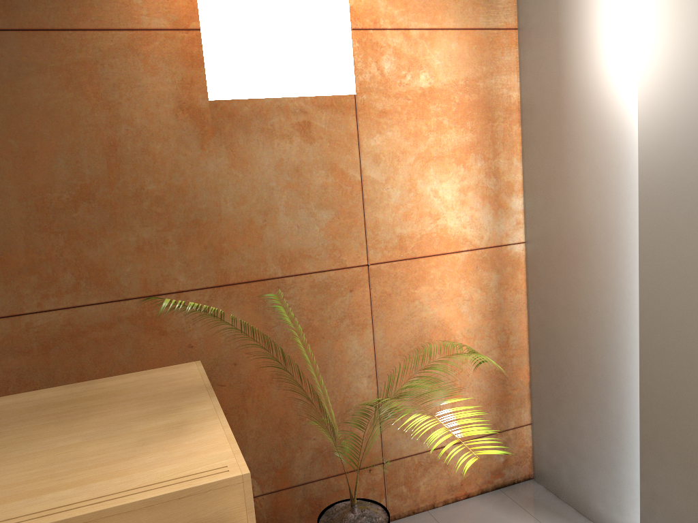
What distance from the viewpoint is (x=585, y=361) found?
2579 mm

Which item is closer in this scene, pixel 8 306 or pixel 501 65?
pixel 8 306

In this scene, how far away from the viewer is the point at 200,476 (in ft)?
4.83

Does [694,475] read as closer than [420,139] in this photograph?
Yes

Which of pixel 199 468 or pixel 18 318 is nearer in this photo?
pixel 199 468

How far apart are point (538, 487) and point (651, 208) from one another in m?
1.62

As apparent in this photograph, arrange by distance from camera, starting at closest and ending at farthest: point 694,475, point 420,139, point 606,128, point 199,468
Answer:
point 199,468
point 694,475
point 606,128
point 420,139

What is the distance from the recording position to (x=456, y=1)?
2596 mm

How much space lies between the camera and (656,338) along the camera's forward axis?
2.05 meters

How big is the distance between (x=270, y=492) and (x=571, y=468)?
1364 millimetres

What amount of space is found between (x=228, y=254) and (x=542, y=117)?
1.47 metres

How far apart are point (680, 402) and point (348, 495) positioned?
1.43 metres

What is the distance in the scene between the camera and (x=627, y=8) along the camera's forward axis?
2138mm

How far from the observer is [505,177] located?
2790mm

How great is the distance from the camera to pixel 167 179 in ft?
7.45

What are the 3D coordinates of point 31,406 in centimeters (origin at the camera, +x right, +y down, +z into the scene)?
(-107, 49, 204)

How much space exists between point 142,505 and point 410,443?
5.30ft

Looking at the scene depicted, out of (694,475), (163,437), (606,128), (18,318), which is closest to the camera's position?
(163,437)

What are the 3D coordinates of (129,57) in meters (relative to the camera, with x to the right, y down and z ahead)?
(-0.79, -0.73, 2.17)

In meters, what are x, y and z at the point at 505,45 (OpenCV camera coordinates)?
(0.70, -0.97, 2.71)

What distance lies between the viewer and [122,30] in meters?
2.16

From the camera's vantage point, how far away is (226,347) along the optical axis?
2.43 meters

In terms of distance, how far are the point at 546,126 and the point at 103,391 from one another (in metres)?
2.07
